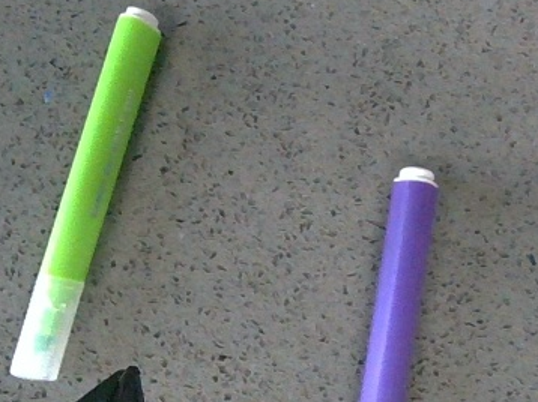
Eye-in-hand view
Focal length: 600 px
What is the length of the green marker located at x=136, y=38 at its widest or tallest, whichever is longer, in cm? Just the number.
13.0

